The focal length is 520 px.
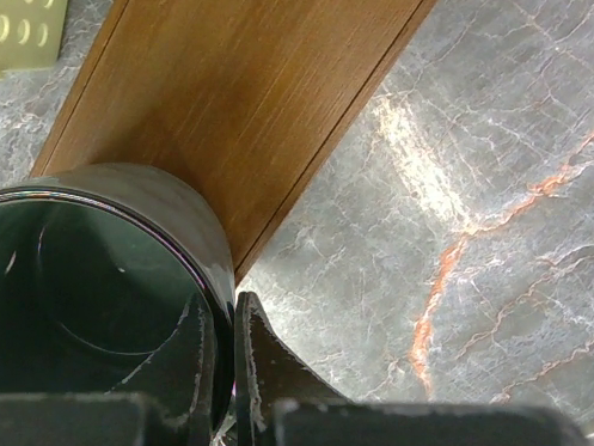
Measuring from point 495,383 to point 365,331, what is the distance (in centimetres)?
6.7

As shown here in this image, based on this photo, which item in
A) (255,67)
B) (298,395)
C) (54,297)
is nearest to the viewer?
(298,395)

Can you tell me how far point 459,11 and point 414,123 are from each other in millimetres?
46

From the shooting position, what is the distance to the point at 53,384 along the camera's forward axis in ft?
0.52

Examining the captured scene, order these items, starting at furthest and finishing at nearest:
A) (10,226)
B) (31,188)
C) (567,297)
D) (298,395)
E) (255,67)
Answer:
1. (567,297)
2. (255,67)
3. (10,226)
4. (31,188)
5. (298,395)

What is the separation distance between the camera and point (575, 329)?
9.84 inches

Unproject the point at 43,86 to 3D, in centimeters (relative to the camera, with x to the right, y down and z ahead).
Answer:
(-11.5, -6.2, 22.5)

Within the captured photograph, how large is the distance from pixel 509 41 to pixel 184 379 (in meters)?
0.20

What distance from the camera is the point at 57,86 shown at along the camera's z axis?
0.23m

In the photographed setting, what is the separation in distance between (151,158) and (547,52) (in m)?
0.16

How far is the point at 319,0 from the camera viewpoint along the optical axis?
191mm

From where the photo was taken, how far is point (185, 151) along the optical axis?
205 millimetres

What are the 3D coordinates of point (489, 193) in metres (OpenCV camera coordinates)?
(0.082, -0.013, 0.234)

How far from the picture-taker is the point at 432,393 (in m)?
0.26

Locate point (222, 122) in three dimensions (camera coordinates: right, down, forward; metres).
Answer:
(-0.029, -0.039, 0.202)

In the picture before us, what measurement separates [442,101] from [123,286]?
149 millimetres

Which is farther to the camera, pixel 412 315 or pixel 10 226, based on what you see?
pixel 412 315

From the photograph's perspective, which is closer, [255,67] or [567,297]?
[255,67]

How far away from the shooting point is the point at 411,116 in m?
0.23

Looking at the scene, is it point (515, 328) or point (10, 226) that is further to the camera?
point (515, 328)

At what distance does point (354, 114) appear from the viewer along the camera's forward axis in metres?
0.20

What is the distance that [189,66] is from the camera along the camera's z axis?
7.74 inches

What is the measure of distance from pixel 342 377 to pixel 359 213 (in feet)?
0.28
